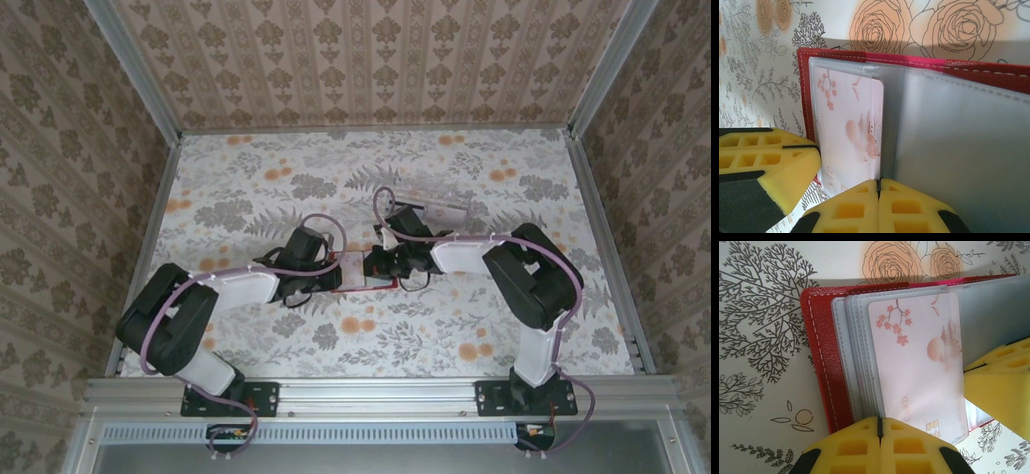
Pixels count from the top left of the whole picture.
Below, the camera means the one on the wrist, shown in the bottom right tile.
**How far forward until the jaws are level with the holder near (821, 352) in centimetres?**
0.7 centimetres.

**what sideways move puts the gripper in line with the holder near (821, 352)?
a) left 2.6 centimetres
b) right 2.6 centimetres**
a

